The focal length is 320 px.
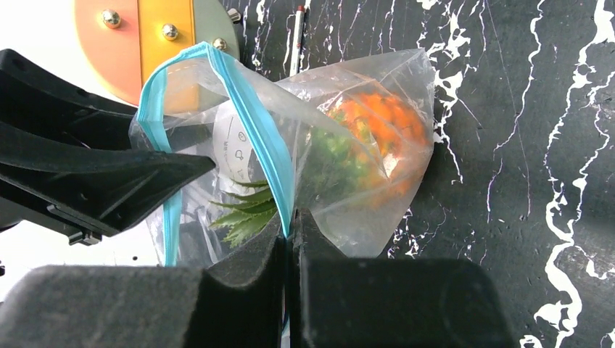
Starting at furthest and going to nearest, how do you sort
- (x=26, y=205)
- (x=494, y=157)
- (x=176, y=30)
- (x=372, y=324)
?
(x=176, y=30)
(x=494, y=157)
(x=26, y=205)
(x=372, y=324)

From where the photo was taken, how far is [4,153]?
14.4 cm

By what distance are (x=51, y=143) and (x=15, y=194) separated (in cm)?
3.6

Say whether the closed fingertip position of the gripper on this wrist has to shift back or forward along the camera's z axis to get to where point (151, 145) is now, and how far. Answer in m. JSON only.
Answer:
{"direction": "forward", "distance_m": 0.058}

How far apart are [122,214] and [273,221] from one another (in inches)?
5.56

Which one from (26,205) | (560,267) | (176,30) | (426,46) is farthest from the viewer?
(176,30)

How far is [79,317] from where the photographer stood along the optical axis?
3.0cm

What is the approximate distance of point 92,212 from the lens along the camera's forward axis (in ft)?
0.625

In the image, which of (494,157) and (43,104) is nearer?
(43,104)

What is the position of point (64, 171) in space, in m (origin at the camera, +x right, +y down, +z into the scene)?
(-0.127, -0.003, 0.162)

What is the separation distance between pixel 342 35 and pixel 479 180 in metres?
0.232

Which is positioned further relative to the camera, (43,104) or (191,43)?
(191,43)

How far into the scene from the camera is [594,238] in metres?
0.207

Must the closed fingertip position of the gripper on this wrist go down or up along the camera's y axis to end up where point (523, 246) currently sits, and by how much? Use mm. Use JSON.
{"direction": "down", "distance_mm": 36}

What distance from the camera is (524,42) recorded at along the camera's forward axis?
0.234 m

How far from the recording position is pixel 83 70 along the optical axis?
16.42 inches

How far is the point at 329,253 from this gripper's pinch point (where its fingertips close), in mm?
65

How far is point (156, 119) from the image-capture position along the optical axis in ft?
0.664

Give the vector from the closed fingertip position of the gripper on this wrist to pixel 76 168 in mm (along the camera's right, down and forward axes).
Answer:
(-115, -22, 16)

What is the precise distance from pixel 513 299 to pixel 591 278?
54 millimetres

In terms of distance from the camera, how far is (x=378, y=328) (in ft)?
0.098

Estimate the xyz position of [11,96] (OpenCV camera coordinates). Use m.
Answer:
(-0.162, -0.044, 0.170)

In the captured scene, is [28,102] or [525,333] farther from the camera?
[525,333]

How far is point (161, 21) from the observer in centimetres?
45.5

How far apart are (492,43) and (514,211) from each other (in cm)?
13.6

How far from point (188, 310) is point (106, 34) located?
502 millimetres

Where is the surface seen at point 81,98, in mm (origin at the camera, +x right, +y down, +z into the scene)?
(-140, -49, 192)
